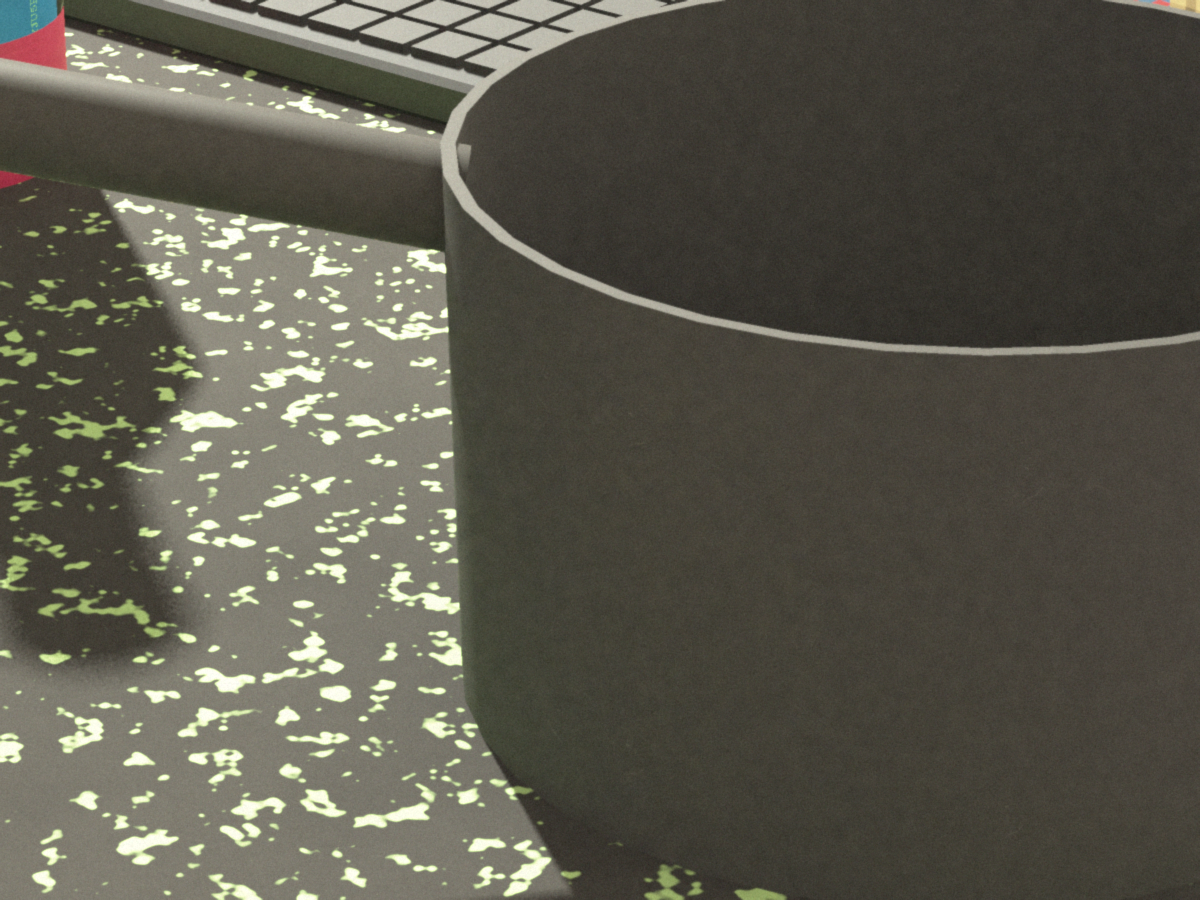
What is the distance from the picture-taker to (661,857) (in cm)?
78.2

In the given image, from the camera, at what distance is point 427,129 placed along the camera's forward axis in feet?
3.72

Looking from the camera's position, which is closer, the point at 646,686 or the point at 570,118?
the point at 646,686

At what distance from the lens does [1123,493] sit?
73.0 centimetres

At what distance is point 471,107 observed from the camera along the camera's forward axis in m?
0.82

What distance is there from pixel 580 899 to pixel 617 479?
0.08 metres

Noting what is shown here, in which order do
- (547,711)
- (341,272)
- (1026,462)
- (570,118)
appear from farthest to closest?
1. (341,272)
2. (570,118)
3. (547,711)
4. (1026,462)

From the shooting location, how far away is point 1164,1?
3918 millimetres

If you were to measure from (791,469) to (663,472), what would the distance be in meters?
0.03

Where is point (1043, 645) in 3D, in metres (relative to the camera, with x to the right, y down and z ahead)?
(0.080, 0.035, 0.741)

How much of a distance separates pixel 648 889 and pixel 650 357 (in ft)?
0.35

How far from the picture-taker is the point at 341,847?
2.578ft

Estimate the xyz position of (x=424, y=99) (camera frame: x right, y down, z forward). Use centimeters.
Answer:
(-4.9, -9.7, 113.5)

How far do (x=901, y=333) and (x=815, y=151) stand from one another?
4.9 centimetres

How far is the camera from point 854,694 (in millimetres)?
747

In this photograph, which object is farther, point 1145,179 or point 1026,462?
point 1145,179

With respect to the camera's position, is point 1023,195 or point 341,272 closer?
point 1023,195

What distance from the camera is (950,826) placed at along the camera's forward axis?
0.76m

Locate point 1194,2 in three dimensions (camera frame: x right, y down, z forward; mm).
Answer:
(529, -398, 3652)

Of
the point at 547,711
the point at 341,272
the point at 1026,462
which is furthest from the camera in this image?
the point at 341,272

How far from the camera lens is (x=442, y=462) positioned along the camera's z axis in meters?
0.94

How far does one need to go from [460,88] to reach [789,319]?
0.23 meters

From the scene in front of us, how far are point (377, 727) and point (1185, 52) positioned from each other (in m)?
0.23
